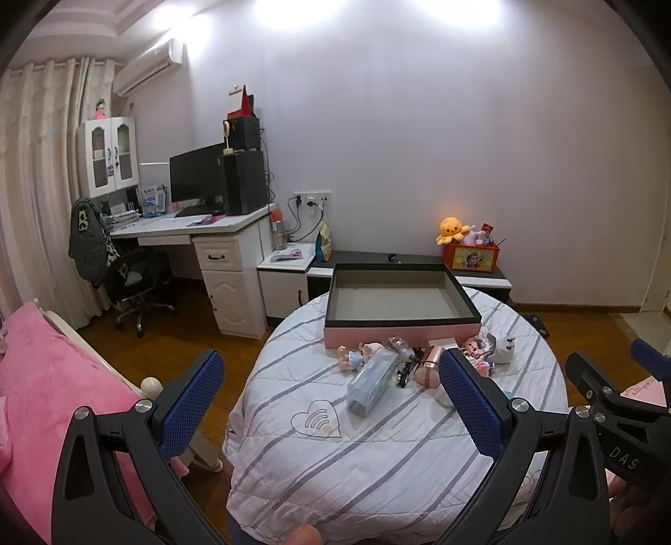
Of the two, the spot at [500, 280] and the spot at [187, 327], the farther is the spot at [187, 327].
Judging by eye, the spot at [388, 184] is 1.48 m from the camera.
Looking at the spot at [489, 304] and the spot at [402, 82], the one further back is the spot at [402, 82].
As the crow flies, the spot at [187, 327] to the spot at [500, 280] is 2.06 m.
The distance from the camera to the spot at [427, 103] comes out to 1.21 m.
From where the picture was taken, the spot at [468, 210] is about 1.43 m away.
